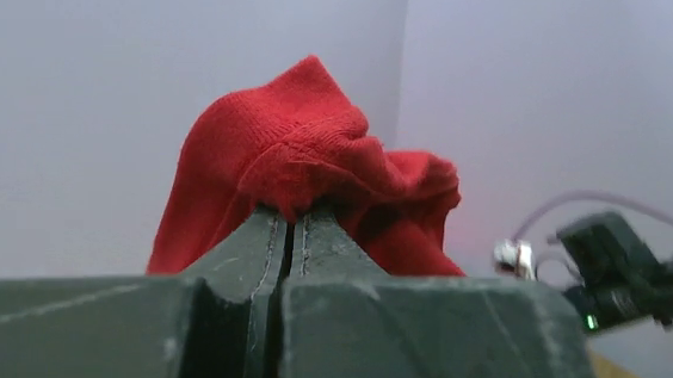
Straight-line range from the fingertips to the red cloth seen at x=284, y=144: 4.3 centimetres.
